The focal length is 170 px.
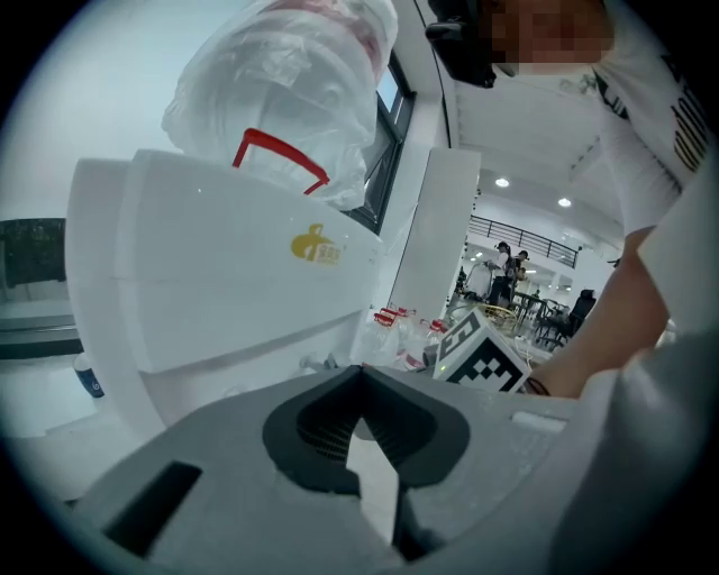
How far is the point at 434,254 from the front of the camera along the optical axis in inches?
47.82

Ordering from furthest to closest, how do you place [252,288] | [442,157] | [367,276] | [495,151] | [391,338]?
[495,151] > [442,157] > [391,338] > [367,276] > [252,288]

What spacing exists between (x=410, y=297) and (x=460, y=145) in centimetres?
260.6

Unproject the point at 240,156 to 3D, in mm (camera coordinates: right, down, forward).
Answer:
(-105, -114, 111)

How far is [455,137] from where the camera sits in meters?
1.747

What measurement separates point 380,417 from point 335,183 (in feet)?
0.843

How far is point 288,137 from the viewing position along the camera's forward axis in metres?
0.128

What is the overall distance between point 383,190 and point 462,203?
64.8cm

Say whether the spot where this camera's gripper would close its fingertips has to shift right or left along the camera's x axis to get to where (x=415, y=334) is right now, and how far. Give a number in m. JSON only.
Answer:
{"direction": "right", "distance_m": 0.389}

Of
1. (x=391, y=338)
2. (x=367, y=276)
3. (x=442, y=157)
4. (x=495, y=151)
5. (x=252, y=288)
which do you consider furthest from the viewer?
(x=495, y=151)

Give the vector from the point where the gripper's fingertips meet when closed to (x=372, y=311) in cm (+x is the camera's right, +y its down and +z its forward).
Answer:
(10.2, 17.6, 129.5)

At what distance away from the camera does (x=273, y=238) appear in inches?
3.84

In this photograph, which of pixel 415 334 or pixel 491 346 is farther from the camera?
pixel 415 334

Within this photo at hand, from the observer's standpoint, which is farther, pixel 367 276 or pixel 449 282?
pixel 449 282

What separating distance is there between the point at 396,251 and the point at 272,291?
51.76 inches

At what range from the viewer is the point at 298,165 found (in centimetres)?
15.8

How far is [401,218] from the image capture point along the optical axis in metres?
1.310

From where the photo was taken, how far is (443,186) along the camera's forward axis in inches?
45.20

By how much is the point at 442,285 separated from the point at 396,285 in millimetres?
362

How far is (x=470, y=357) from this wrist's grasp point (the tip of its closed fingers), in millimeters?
80

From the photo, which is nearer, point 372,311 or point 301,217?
point 301,217

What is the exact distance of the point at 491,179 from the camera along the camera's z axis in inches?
183.32

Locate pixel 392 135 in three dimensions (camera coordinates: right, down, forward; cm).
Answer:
(28.1, -125.9, 114.6)

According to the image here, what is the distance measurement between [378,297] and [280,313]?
1327mm

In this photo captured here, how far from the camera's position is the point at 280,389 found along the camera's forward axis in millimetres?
69

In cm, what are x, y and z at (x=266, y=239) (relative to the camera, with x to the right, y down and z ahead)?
(-5.6, -2.7, 9.4)

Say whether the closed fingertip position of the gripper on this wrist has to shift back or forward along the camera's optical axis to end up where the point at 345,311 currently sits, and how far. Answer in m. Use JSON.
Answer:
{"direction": "forward", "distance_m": 0.096}
